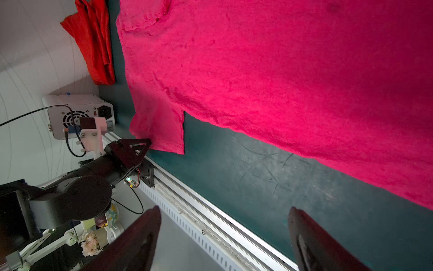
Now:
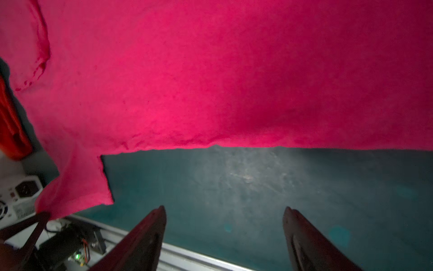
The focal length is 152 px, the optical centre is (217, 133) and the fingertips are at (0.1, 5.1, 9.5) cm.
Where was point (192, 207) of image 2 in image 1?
[257, 192]
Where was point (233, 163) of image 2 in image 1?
[321, 179]
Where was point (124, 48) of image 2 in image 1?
[255, 38]
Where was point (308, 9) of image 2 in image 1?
out of view
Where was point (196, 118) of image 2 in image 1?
[304, 129]
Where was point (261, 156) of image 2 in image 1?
[355, 186]
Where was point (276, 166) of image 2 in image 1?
[367, 200]
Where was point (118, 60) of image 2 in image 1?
[242, 46]
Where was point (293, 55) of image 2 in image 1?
out of view
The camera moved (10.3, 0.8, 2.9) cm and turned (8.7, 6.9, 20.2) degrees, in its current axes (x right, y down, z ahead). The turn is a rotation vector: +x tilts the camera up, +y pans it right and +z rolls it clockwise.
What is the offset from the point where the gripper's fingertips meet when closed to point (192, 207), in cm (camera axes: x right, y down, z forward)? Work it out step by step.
Same point in image 1: (257, 192)
Lens distortion: small
Corrected for the turn = (257, 192) rotated by (-8.7, -6.9, -20.2) degrees = (263, 202)
Disparity in x = 263 - 192 = 71 px
Pixels from centre = 263 - 217 = 46 px
Depth = (focal length * move right - pixels from centre * move ahead) / disparity = (152 * 10.3 - 46 * 2.9) / 71 = (1565.6 - 133.4) / 71 = 1432.2 / 71 = 20.2 cm
Right of the camera ≈ -3.4 cm
Down from the camera ≈ 9.2 cm
From the fingertips = (right, down, depth) - fingertips = (-3.4, 9.2, 20.2) - (0.1, 5.1, 9.5) = (-3.5, 4.1, 10.7) cm
Between the fingers? no
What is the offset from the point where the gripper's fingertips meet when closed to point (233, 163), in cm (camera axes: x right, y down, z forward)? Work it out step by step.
Same point in image 1: (321, 179)
Lens distortion: small
Corrected for the turn = (321, 179) rotated by (-8.7, -6.9, -20.2) degrees = (312, 165)
Disparity in x = 312 - 233 = 79 px
Pixels from centre = 312 - 217 = 95 px
Depth = (focal length * move right - pixels from centre * move ahead) / disparity = (152 * 10.3 - 95 * 2.9) / 79 = (1565.6 - 275.5) / 79 = 1290.1 / 79 = 16.3 cm
Right of the camera ≈ 1.7 cm
Down from the camera ≈ 2.9 cm
From the fingertips = (right, down, depth) - fingertips = (1.7, 2.9, 16.3) - (0.1, 5.1, 9.5) = (1.6, -2.2, 6.8) cm
Between the fingers? no
